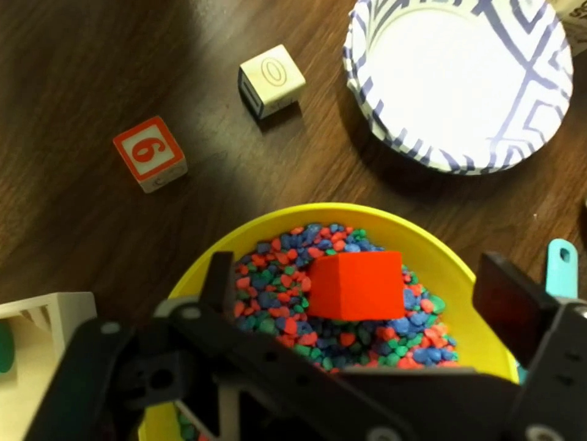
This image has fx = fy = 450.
Query: What is the true 3D distance from the red-bordered cube seen at (x=150, y=152) to the pale cube seen at (x=271, y=83)? Use centimetres.
Result: 8.3
Query: farther from camera: the spot at (x=570, y=26) than the red-bordered cube seen at (x=150, y=152)? Answer yes or no.
Result: Yes
Query: Looking at this photo, what's the depth of the spot at (x=579, y=309)? Use centimetres.
Result: 12.2
